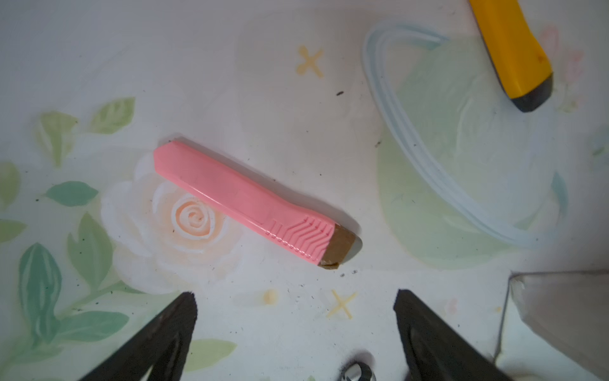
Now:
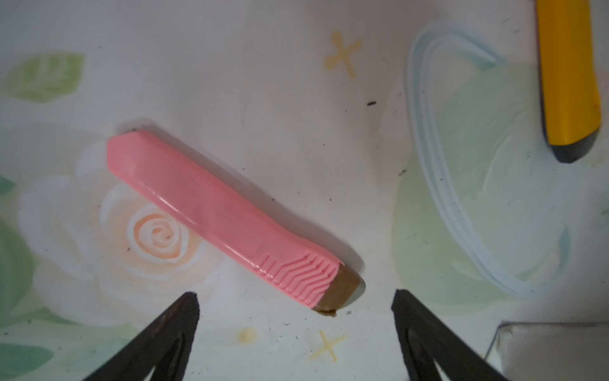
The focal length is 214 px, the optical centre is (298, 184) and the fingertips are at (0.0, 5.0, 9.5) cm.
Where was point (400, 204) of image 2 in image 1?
[382, 171]
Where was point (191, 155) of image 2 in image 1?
[210, 154]
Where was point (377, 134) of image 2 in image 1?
[350, 116]
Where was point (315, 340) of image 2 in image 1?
[329, 299]
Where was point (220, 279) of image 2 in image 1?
[243, 249]
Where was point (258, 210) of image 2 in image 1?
[263, 187]
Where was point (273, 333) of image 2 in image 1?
[291, 293]
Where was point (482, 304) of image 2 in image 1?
[486, 256]
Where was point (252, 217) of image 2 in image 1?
[259, 193]
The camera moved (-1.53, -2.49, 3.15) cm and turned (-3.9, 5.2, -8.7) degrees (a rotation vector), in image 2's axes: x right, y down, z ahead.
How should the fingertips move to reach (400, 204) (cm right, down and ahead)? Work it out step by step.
Match in image 1: (382, 171)
Lens distortion: small
Corrected for the turn = (382, 171) rotated by (3.9, -5.2, 8.7) degrees = (363, 168)
Disparity in x = 363 − 400 = -37 px
Pixels from centre = 363 − 298 = 65 px
Depth = (focal length × move right − pixels from centre × move ahead) ÷ disparity = (214 × (-1.53) − 65 × 3.15) ÷ (-37) = (-327.42 − 204.75) ÷ (-37) = -532.17 ÷ (-37) = 14.4 cm
Right of the camera = (x − centre x) × depth ÷ focal length = (400 − 298) × 14.4 ÷ 214 = 6.9 cm
Down from the camera = (y − centre y) × depth ÷ focal length = (204 − 184) × 14.4 ÷ 214 = 1.3 cm
Offset = (right, down, depth) − fingertips = (6.9, 1.3, 14.4) − (0.0, 5.0, 9.5) = (6.9, -3.7, 4.9) cm
Between the fingers? no
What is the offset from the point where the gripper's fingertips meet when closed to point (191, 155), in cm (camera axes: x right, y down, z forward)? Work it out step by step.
Match in image 1: (210, 154)
Lens distortion: small
Corrected for the turn = (210, 154) rotated by (3.9, -5.2, 8.7) degrees = (192, 122)
Disparity in y = 122 − 155 = -33 px
Pixels from centre = 122 − 184 = -62 px
Depth = (focal length × move down − pixels from centre × move ahead) ÷ disparity = (214 × (-2.49) − (-62) × 3.15) ÷ (-33) = (-532.86 − (-195.3)) ÷ (-33) = -337.56 ÷ (-33) = 10.2 cm
Right of the camera = (x − centre x) × depth ÷ focal length = (191 − 298) × 10.2 ÷ 214 = -5.1 cm
Down from the camera = (y − centre y) × depth ÷ focal length = (155 − 184) × 10.2 ÷ 214 = -1.4 cm
Offset = (right, down, depth) − fingertips = (-5.1, -1.4, 10.2) − (0.0, 5.0, 9.5) = (-5.1, -6.4, 0.7) cm
Between the fingers? no
